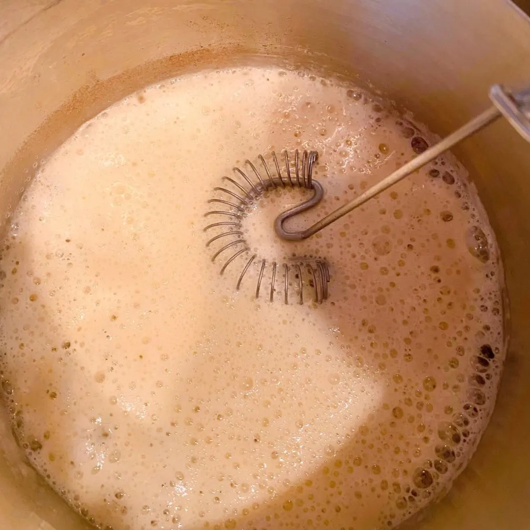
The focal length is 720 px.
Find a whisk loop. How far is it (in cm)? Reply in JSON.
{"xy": [238, 211], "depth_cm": 28.0}
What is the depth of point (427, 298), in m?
0.271
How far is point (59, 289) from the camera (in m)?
0.274
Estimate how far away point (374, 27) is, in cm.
26.4
